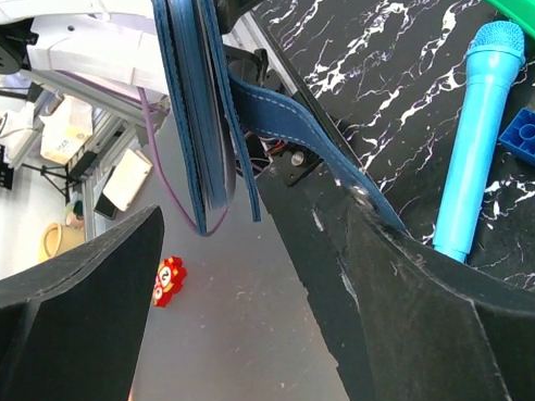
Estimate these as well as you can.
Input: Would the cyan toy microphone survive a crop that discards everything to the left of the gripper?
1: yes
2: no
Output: 1: yes
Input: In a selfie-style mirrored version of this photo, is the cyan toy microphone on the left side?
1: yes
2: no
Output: 1: yes
